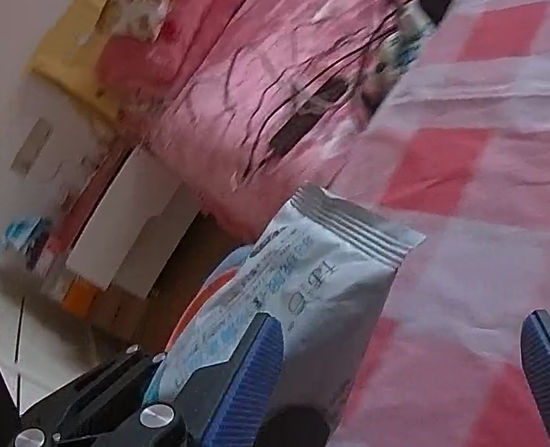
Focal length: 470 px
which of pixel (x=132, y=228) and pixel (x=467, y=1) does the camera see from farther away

pixel (x=132, y=228)

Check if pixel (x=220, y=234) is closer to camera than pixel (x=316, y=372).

No.

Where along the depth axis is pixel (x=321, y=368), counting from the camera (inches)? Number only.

4.8

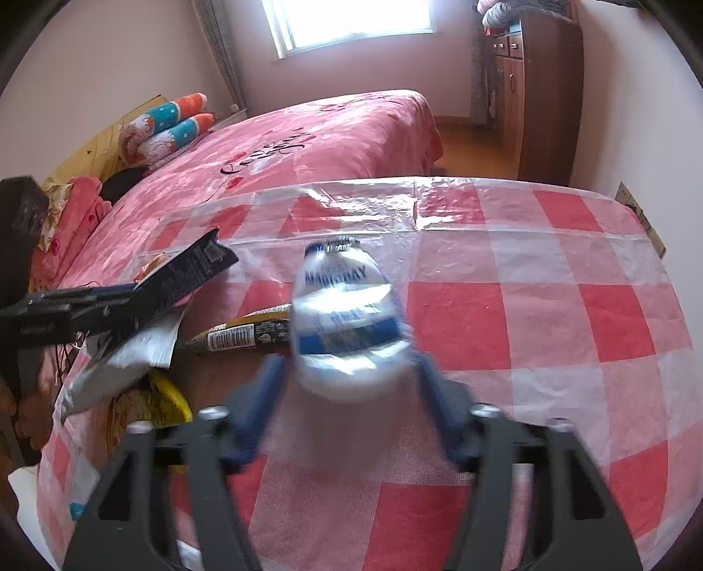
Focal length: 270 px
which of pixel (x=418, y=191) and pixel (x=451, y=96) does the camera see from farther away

pixel (x=451, y=96)

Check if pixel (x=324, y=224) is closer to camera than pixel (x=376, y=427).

No.

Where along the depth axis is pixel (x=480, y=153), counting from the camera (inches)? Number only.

56.6

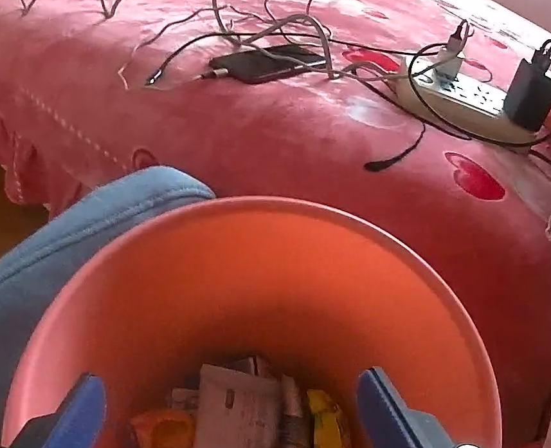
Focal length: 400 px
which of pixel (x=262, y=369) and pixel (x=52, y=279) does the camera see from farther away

pixel (x=262, y=369)

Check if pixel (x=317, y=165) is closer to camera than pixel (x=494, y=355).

No.

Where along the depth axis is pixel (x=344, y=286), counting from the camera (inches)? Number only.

9.0

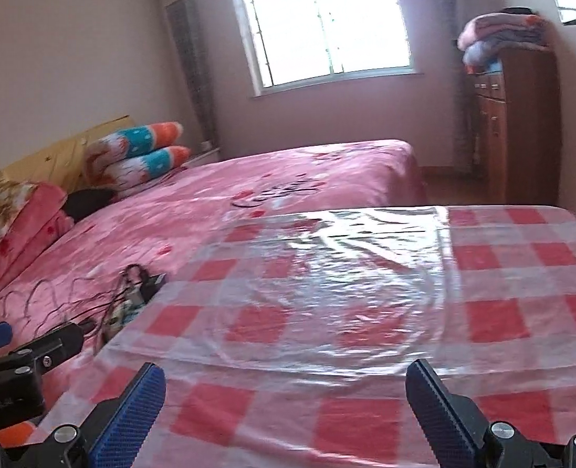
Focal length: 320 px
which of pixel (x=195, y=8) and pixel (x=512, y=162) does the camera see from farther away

pixel (x=195, y=8)

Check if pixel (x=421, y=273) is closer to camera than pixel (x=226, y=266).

Yes.

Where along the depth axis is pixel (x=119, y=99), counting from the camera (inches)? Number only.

92.1

